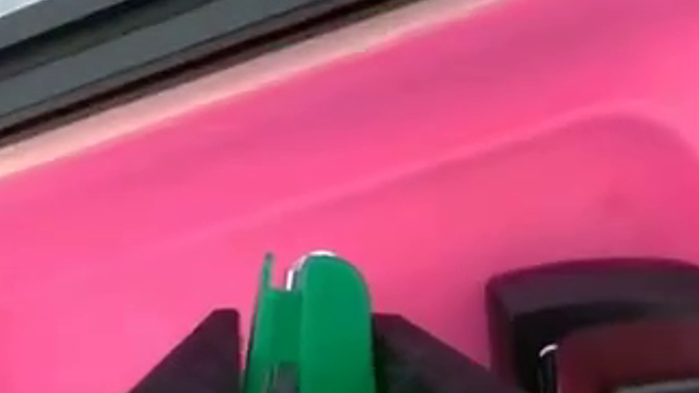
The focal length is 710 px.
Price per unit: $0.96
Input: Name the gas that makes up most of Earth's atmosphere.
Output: Nitrogen
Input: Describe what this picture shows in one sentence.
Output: A green object resembling a stapler sits between dark gripper fingers over a bright pink surface, with a dark object at the lower right and grey rails at the upper left.
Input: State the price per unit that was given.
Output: The price per unit is $0.96.
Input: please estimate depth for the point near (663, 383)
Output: 8.1 centimeters.
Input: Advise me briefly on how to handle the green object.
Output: Grip it gently by its sides.
